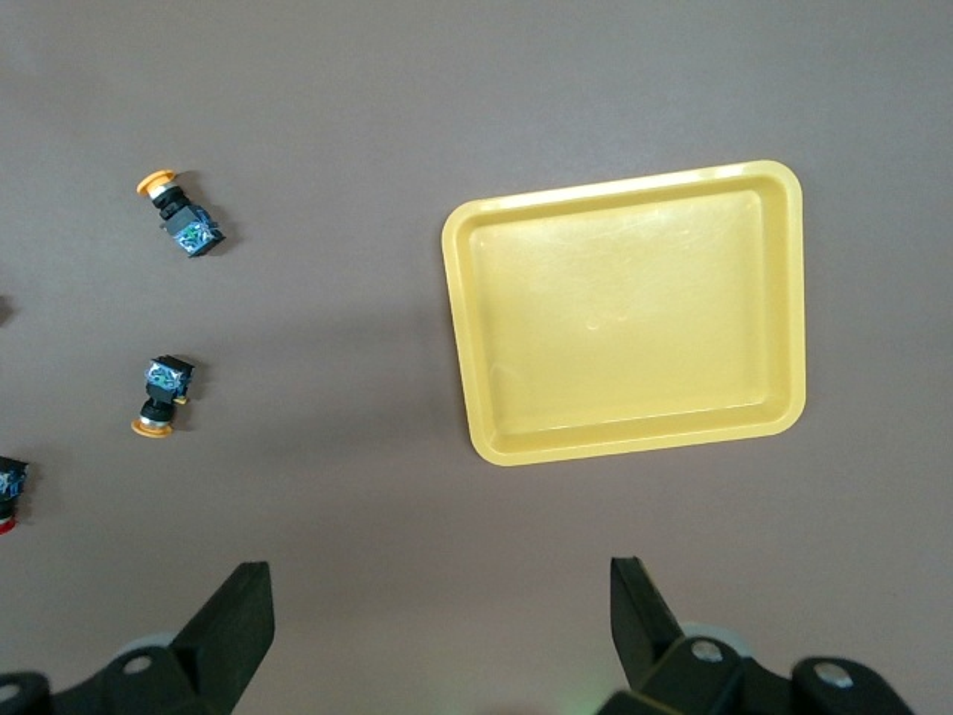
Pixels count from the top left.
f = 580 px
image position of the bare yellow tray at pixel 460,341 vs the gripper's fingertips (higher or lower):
Higher.
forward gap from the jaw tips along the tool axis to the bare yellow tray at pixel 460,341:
16 in.
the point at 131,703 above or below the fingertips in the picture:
Below.
